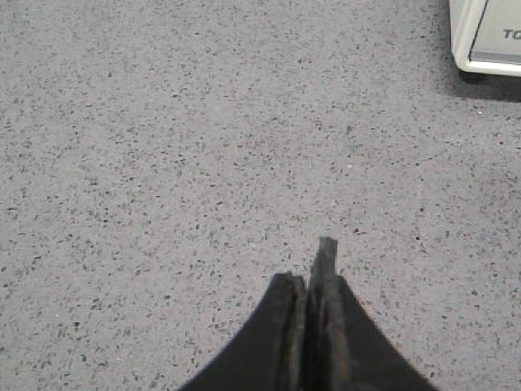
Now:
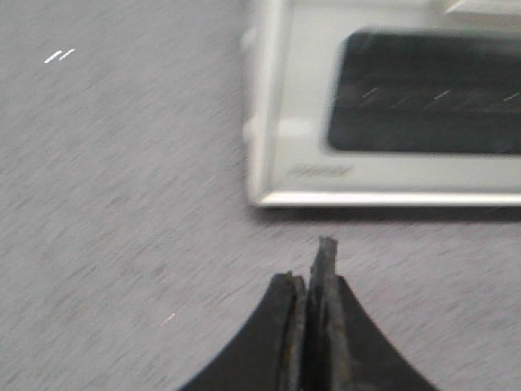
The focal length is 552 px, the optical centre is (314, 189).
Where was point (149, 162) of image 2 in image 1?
[339, 22]
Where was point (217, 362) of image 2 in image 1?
on the gripper
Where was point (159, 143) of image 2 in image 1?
[349, 4]
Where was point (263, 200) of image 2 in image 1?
[470, 63]
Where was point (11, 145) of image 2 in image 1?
out of view
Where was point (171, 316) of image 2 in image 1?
[362, 173]
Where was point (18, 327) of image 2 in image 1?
[218, 162]
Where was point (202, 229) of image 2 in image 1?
[393, 94]
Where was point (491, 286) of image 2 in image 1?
out of view
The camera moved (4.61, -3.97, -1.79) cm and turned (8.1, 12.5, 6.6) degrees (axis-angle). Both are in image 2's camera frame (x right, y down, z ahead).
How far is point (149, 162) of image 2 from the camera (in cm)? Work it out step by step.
Same point in image 1: (339, 22)
Lens distortion: small
Corrected for the turn = (339, 22) rotated by (-8.1, -12.5, -6.6) degrees = (204, 107)
Parallax in x = 204 - 149 = 55 px
Pixels from centre = 204 - 314 = -110 px
Depth = (focal length * move right - pixels from centre * move ahead) / parallax = (552 * 4.61 - (-110) * (-1.79)) / 55 = (2544.72 - 196.9) / 55 = 2347.82 / 55 = 42.7 cm
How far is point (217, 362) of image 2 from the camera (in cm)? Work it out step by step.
Same point in image 1: it moves with the camera, so can't triangulate
Estimated depth: about 8.3 cm
